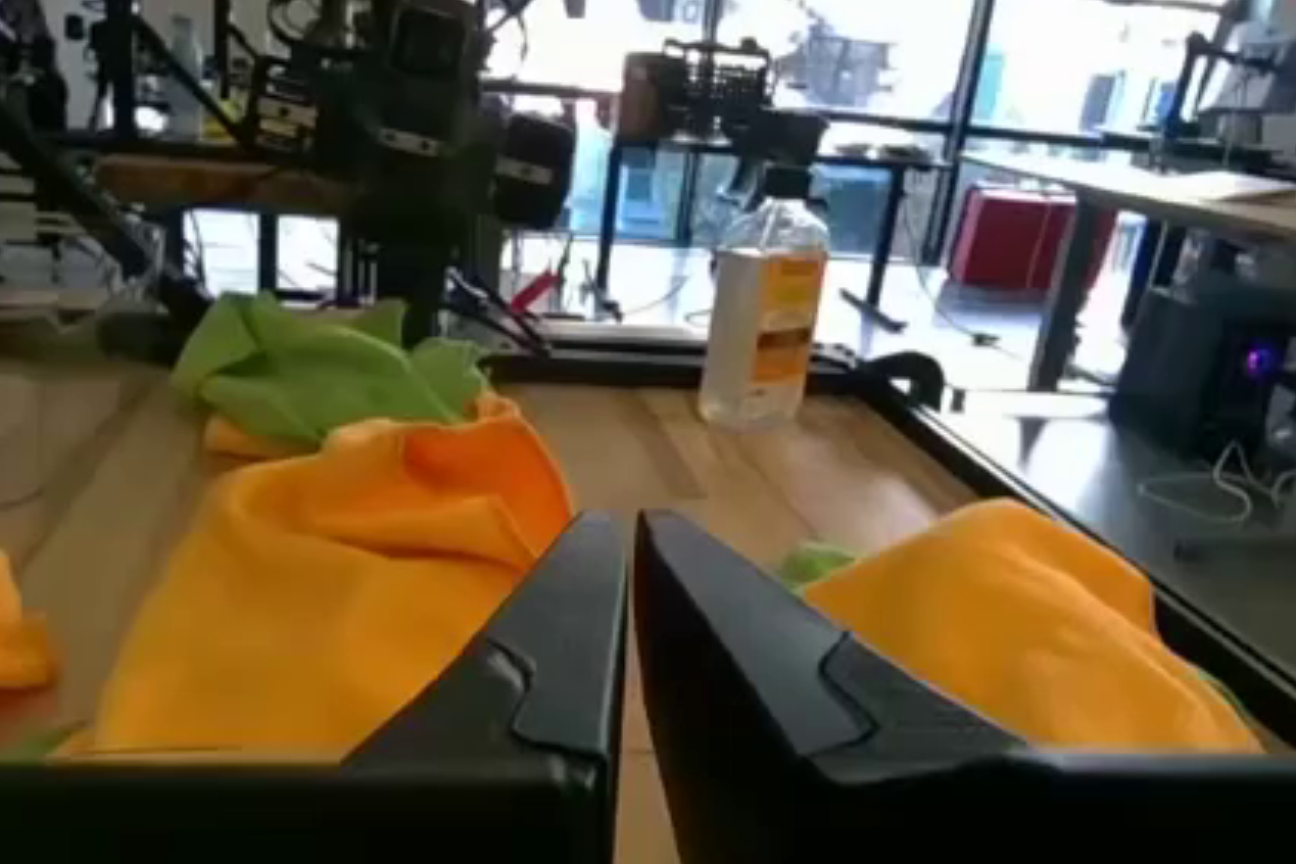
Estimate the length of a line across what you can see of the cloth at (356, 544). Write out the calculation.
Physical size ≈ 16.1 cm
Edge pixels: (177, 749), (460, 426)
Size in the image = √((460 − 177)² + (749 − 426)²) = 429 px
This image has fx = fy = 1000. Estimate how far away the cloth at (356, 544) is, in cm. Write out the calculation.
Depth = focal length × physical size / size in the image = 1000 × 16.1 / 429 = 37.5 cm
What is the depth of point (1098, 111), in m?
4.507
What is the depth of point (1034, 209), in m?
4.753
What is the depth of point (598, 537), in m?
0.098
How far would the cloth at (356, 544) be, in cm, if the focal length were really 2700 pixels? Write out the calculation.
Depth = focal length × physical size / size in the image = 2700 × 16.1 / 429 = 101.3 cm
